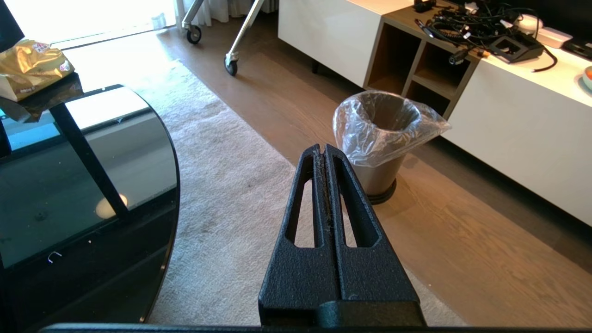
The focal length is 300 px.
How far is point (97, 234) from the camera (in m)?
0.367
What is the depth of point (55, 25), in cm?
166.2
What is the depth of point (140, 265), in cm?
34.9
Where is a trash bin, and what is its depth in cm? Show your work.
Pixel: (371, 140)
Edge pixels: (341, 103), (404, 157)
Apparent size = √((404 - 341)² + (157 - 103)²) = 83 px
Real size ≈ 23.6 cm
Depth = focal length × real size / apparent size = 300 × 23.6 / 83 = 85.3 cm
